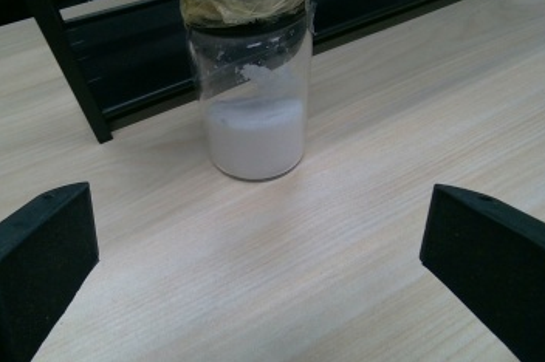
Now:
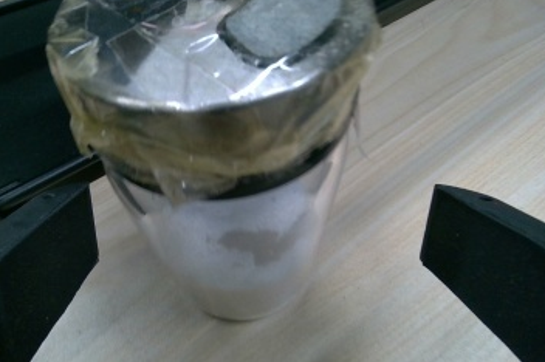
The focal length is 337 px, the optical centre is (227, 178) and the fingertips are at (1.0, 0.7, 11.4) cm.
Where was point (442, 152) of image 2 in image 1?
[408, 102]
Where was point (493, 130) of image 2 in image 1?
[450, 91]
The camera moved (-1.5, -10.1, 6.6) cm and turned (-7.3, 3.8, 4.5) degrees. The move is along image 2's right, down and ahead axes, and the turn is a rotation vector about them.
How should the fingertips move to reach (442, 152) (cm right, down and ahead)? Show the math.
Same point in image 1: (408, 102)
Lens distortion: small
Without the rotation = (408, 102) rotated by (7.3, -3.8, -4.5) degrees = (379, 45)
Parallax in y = 45 − 152 = -107 px
Pixels from centre = 45 − 178 = -133 px
Depth = (focal length × move down − pixels from centre × move ahead) / parallax = (337 × (-10.1) − (-133) × 6.6) / (-107) = (-3403.7 − (-877.8)) / (-107) = -2525.9 / (-107) = 23.6 cm
Right of the camera = (x − centre x) × depth / focal length = (442 − 227) × 23.6 / 337 = 15.1 cm
Down from the camera = (y − centre y) × depth / focal length = (152 − 178) × 23.6 / 337 = -1.8 cm
Offset = (right, down, depth) − fingertips = (15.1, -1.8, 23.6) − (1.0, 0.7, 11.4) = (14.1, -2.5, 12.2) cm
Would closing now pinch that exact spot? no
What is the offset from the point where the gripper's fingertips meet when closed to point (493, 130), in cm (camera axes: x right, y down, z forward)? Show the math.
Same point in image 1: (450, 91)
Lens distortion: small
Without the rotation = (450, 91) rotated by (7.3, -3.8, -4.5) degrees = (419, 31)
Parallax in y = 31 − 130 = -99 px
Pixels from centre = 31 − 178 = -147 px
Depth = (focal length × move down − pixels from centre × move ahead) / parallax = (337 × (-10.1) − (-147) × 6.6) / (-99) = (-3403.7 − (-970.2)) / (-99) = -2433.5 / (-99) = 24.6 cm
Right of the camera ≈ 19.6 cm
Down from the camera ≈ -3.5 cm
Offset = (right, down, depth) − fingertips = (19.6, -3.5, 24.6) − (1.0, 0.7, 11.4) = (18.6, -4.2, 13.2) cm
Would closing now pinch that exact spot? no
